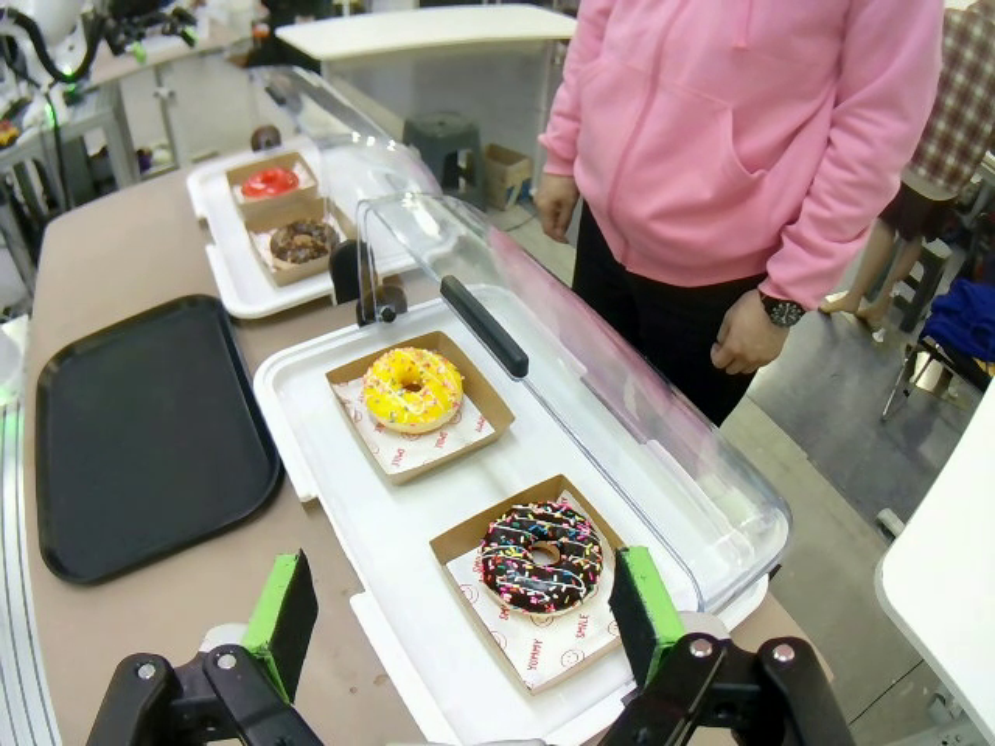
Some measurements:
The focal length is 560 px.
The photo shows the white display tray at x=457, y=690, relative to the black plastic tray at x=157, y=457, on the right.
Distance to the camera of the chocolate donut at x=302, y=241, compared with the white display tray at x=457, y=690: farther.
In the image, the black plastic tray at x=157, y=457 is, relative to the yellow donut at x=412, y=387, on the left.
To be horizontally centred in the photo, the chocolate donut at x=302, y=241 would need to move right.
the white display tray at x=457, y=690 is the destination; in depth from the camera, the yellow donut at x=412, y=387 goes closer
